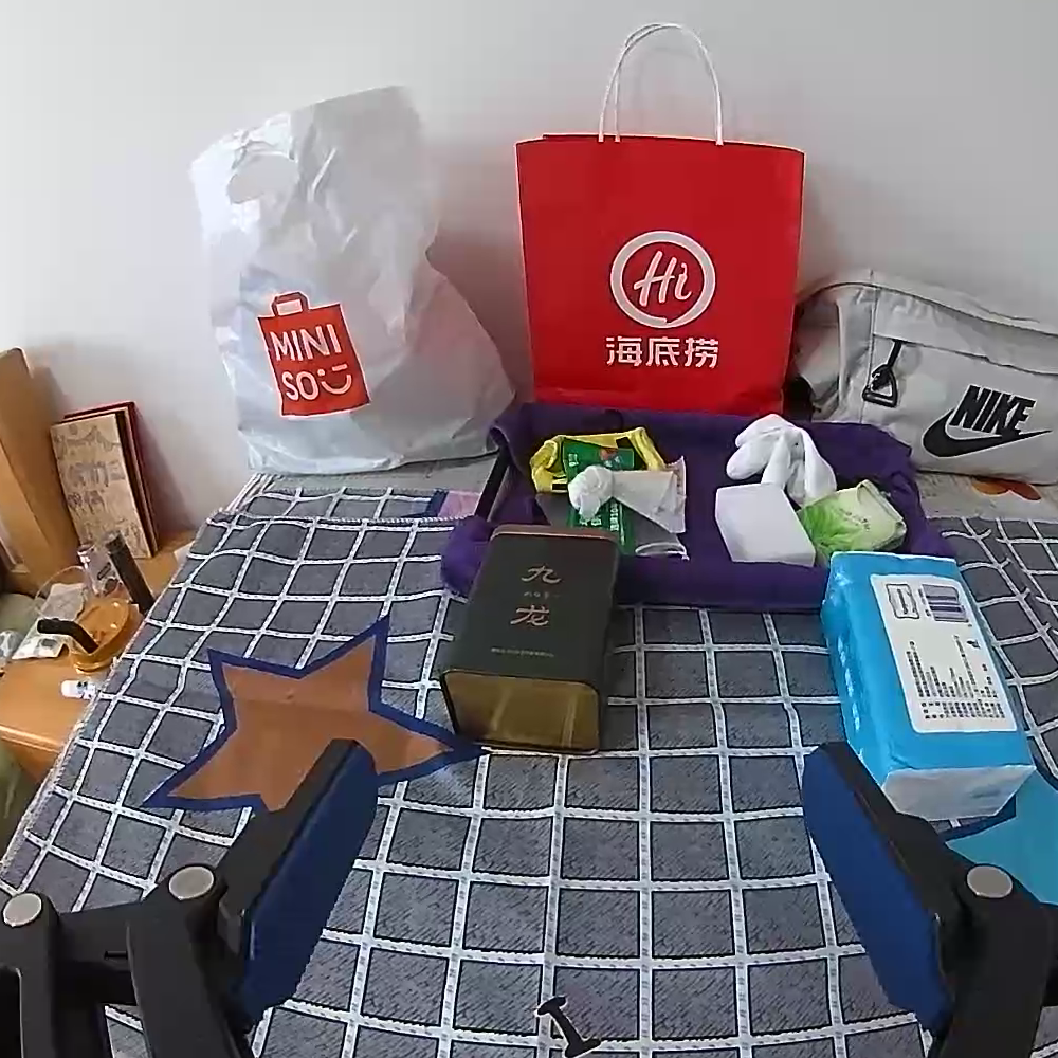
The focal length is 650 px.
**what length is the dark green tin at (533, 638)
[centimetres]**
13.0 cm

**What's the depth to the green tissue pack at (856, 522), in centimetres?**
43.9 cm

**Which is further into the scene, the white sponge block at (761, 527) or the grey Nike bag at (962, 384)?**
the grey Nike bag

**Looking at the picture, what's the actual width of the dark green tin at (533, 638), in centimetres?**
7.7 cm

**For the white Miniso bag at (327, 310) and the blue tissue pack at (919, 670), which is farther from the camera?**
the white Miniso bag

